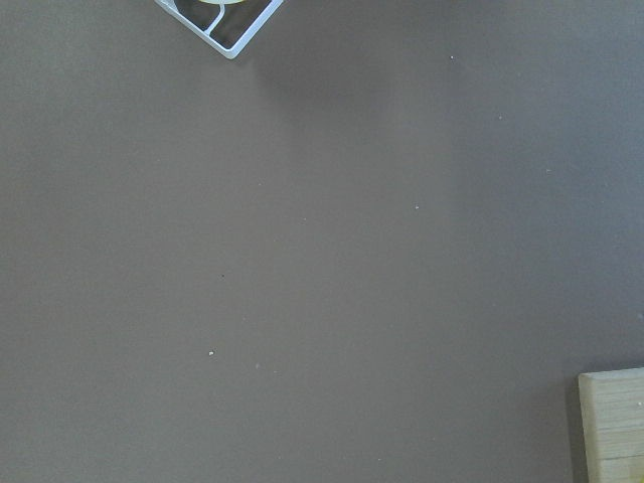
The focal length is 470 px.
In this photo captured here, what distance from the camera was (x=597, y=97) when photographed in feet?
1.291

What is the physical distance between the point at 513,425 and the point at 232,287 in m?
0.248

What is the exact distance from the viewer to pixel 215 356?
14.44 inches

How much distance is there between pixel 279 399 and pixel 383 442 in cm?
8.8

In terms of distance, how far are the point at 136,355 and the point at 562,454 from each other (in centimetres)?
34.5

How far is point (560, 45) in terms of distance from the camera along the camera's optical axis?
0.396 metres

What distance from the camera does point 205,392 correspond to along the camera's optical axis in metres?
0.364

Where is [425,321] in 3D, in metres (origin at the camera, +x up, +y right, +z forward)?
(-0.062, 0.082, 0.375)

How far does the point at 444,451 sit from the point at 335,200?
0.216 meters

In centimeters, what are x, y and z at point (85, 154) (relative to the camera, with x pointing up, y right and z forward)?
(7.2, -19.1, 37.6)

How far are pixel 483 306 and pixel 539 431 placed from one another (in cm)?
10.7

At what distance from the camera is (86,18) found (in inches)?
15.16

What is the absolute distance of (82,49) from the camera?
383mm

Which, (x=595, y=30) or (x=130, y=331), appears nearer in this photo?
(x=130, y=331)

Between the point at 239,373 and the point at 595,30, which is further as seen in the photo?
the point at 595,30

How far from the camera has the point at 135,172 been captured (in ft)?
1.235

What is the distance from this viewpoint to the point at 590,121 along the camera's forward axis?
39.2 cm

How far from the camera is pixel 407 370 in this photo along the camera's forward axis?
0.371 meters

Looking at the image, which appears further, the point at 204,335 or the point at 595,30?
the point at 595,30

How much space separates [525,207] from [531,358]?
0.401ft

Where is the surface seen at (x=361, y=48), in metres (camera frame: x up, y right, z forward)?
(0.163, 0.033, 0.391)
